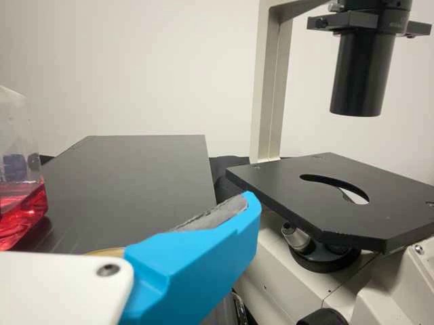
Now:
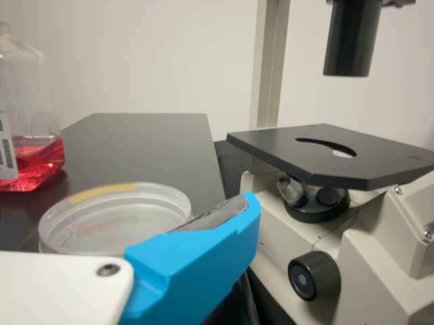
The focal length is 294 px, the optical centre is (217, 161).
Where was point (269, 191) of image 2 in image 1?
[272, 230]
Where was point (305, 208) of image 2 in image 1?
[312, 255]
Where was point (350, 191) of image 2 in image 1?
hidden
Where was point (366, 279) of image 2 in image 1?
out of view
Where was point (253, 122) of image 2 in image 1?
[254, 153]
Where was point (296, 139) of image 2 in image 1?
[300, 176]
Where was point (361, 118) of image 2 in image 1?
[364, 132]
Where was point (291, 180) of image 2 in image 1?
[298, 229]
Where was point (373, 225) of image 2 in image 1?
[391, 285]
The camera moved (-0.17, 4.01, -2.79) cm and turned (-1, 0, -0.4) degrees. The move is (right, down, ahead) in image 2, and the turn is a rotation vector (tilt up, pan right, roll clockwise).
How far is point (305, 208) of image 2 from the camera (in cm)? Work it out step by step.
Match in image 1: (312, 255)
Lens distortion: small
With the camera's turn undone = (312, 255) rotated by (1, 0, 0.4) degrees = (311, 250)
Disparity in y = 250 - 208 = 42 px
Pixels from centre = 250 - 161 = 89 px
Depth = (focal length * move down - pixels from centre * move ahead) / disparity = (294 * 4.01 - 89 * (-2.79)) / 42 = (1178.94 - (-248.31)) / 42 = 1427.25 / 42 = 34.0 cm
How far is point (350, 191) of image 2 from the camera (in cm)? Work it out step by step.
Match in image 1: hidden, so can't triangulate
Estimated depth ~ 36.8 cm
